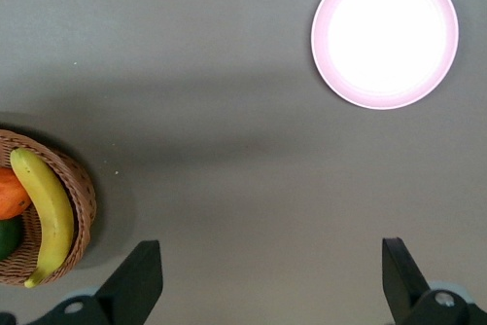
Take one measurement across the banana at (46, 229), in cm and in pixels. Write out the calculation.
Real size ≈ 16.9 cm
Edge pixels: (38, 156), (51, 272)
Apparent size = √((51 - 38)² + (272 - 156)²) = 117 px
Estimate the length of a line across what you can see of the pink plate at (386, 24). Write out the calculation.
Real size ≈ 19.6 cm
Edge pixels: (312, 35), (458, 35)
Apparent size = 458 - 312 = 146 px
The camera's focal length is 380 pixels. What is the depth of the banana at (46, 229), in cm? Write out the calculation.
Depth = focal length × real size / apparent size = 380 × 16.9 / 117 = 54.9 cm
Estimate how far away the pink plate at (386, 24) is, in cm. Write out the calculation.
Depth = focal length × real size / apparent size = 380 × 19.6 / 146 = 51.0 cm
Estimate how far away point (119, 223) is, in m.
0.615
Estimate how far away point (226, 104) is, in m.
0.565
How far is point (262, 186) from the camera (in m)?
0.588
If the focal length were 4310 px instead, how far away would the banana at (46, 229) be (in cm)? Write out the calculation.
Depth = focal length × real size / apparent size = 4310 × 16.9 / 117 = 622.6 cm
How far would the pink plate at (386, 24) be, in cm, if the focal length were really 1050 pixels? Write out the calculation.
Depth = focal length × real size / apparent size = 1050 × 19.6 / 146 = 141.0 cm
